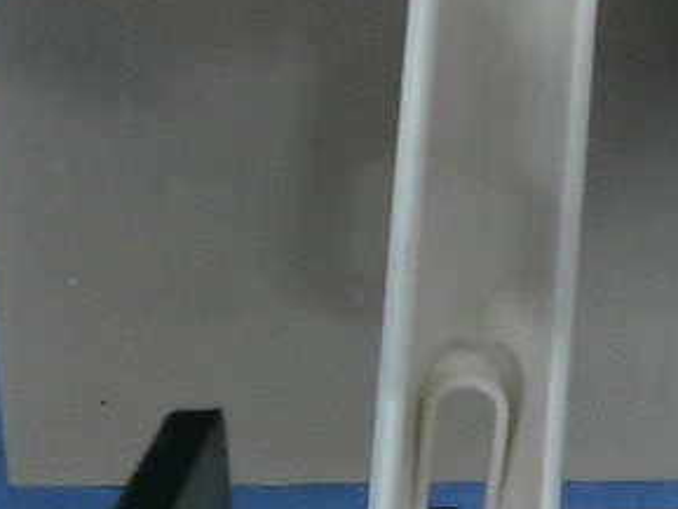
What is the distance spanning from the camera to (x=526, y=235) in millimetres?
176

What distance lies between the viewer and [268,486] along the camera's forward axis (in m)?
0.29

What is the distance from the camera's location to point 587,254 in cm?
26.0

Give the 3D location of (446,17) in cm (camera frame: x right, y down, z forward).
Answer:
(1.7, -3.8, 17.3)

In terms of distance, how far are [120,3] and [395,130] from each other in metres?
0.07

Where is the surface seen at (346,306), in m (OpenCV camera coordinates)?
(0.002, 0.012, 0.268)

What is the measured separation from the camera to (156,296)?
0.881 feet

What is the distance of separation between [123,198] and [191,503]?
0.14 m

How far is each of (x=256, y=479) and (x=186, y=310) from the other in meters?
0.05

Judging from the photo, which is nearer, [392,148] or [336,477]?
[392,148]

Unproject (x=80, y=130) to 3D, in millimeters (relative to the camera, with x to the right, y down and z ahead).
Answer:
(-57, -28, 254)

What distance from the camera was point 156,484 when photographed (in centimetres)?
12.8

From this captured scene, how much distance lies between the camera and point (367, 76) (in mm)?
246

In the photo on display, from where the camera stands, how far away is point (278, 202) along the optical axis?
25.8cm

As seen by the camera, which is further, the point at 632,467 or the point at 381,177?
the point at 632,467

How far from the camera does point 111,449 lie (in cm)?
28.4

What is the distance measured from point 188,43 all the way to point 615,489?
6.12 inches

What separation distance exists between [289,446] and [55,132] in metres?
0.10

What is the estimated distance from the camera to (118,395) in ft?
0.91

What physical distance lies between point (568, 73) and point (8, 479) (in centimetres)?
18.6
